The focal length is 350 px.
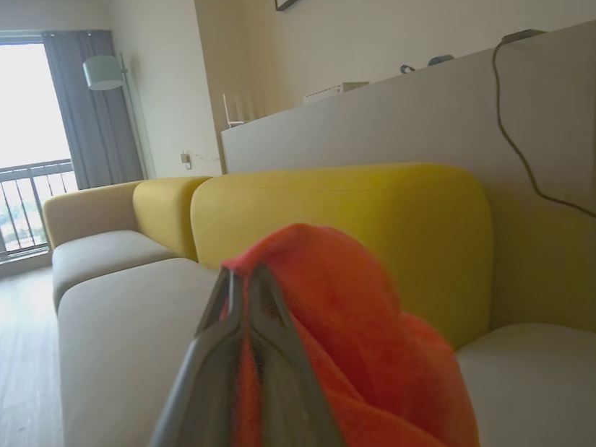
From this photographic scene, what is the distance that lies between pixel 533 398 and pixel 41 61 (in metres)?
4.211

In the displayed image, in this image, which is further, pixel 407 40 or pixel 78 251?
pixel 78 251

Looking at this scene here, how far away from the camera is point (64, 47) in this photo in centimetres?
308.3

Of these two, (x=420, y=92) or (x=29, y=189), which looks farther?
(x=29, y=189)

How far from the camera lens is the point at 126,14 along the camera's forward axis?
273.0 centimetres

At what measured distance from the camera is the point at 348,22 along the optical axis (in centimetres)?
142.1

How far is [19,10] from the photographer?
2799mm

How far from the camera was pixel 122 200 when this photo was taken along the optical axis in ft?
8.423

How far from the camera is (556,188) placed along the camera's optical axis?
2.455 feet

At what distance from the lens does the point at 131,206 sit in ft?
8.515

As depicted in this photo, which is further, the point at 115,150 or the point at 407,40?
the point at 115,150

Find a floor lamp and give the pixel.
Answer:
[102, 71]

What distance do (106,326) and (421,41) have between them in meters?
1.292

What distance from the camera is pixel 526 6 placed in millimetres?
965

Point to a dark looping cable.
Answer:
(571,205)

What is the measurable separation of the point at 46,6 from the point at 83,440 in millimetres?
3866

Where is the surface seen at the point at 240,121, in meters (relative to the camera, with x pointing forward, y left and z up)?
(1.892, 0.306, 0.543)

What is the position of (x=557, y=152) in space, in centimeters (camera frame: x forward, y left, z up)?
(73.8, -48.5, 13.2)

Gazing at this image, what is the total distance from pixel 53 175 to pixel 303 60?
2930 millimetres
